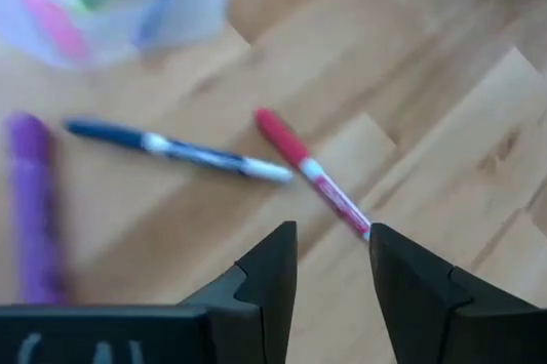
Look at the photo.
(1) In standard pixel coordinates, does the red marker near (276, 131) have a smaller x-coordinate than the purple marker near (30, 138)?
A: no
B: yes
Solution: A
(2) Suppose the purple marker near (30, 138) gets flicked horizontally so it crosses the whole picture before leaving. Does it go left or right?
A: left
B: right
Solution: B
